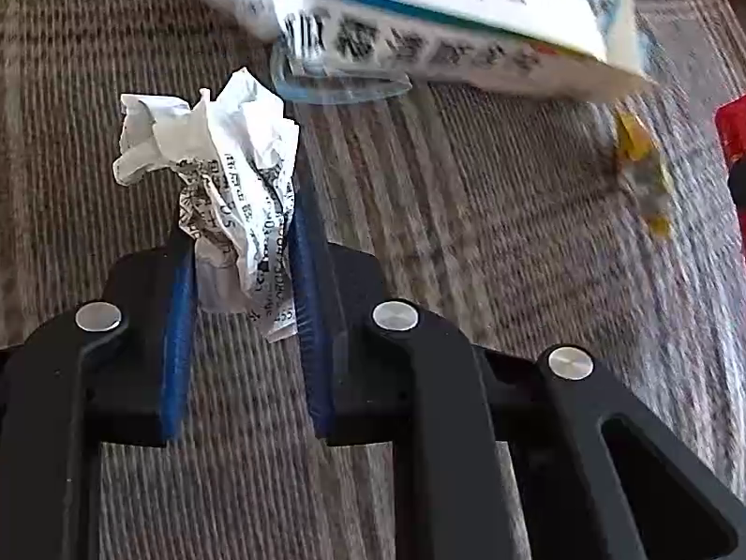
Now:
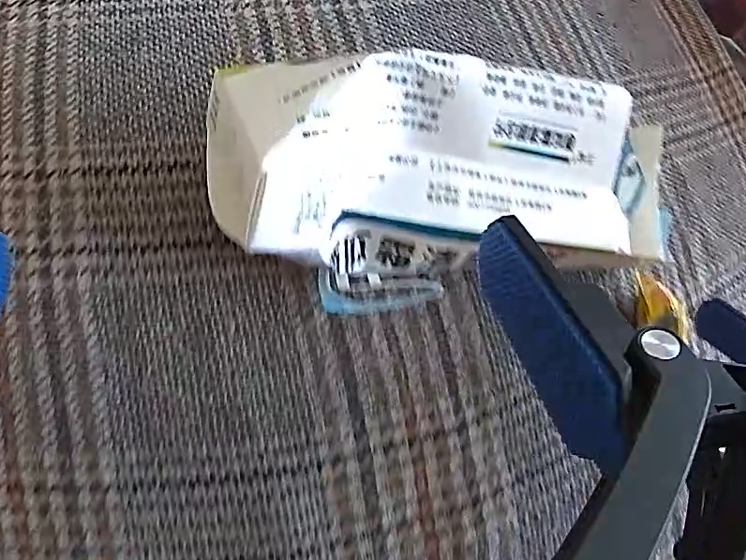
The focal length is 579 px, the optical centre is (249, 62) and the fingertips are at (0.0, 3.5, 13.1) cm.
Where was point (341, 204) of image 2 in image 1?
out of view
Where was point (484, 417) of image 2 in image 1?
[460, 246]
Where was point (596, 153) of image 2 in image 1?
out of view
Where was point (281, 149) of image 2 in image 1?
out of view
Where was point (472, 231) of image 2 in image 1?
[441, 10]
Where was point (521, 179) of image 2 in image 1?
out of view
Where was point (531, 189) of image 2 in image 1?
out of view
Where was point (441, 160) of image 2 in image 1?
out of view
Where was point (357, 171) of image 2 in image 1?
out of view
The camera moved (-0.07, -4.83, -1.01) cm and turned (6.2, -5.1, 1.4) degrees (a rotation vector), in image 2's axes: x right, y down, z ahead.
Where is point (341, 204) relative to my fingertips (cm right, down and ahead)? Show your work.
In image 1: out of view, so can't triangulate
Depth by eye ≈ 14.5 cm
Right of the camera ≈ 2.4 cm
Down from the camera ≈ 3.7 cm
From the fingertips = (right, down, depth) - fingertips = (2.4, 3.7, 14.5) - (0.0, 3.5, 13.1) = (2.4, 0.2, 1.4) cm
Would closing now pinch that exact spot? maybe
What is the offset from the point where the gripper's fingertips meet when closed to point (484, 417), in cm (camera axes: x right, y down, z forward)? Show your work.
In image 1: (460, 246)
Lens distortion: too large to triangulate
Depth by eye ≈ 15.1 cm
Right of the camera ≈ 7.6 cm
Down from the camera ≈ 11.6 cm
From the fingertips = (right, down, depth) - fingertips = (7.6, 11.6, 15.1) - (0.0, 3.5, 13.1) = (7.6, 8.1, 2.0) cm
Would closing now pinch that exact spot? no
